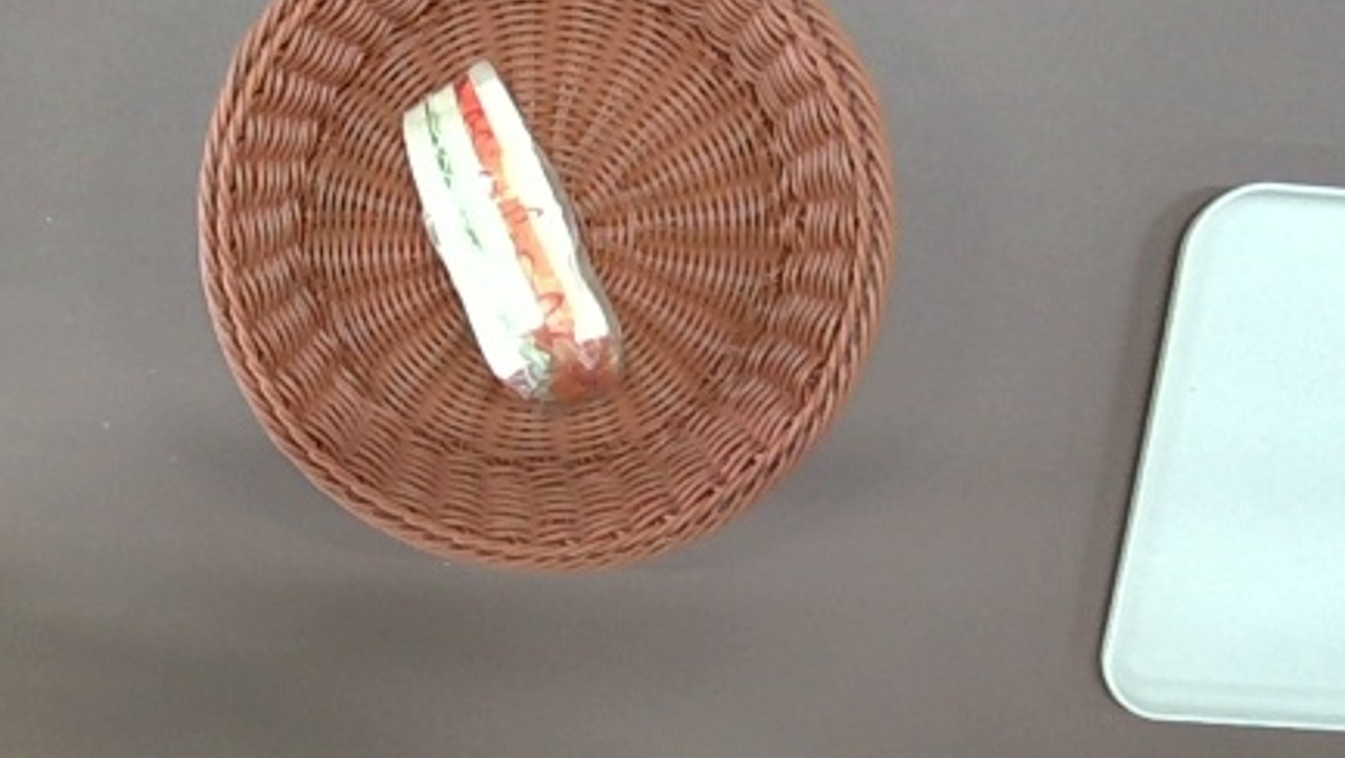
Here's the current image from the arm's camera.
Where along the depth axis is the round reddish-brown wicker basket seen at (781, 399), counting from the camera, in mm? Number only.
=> 537
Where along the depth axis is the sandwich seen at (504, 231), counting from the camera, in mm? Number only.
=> 467
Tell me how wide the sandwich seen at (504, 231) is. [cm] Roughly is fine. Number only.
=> 5
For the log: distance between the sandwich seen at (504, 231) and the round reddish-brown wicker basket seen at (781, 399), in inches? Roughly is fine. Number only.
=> 6
